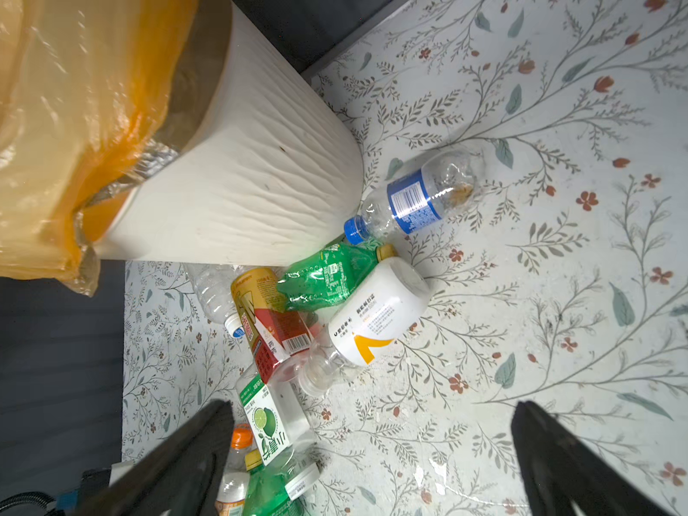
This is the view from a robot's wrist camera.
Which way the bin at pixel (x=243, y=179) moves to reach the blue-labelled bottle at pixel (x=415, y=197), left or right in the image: right.
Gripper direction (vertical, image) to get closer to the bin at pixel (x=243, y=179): up.
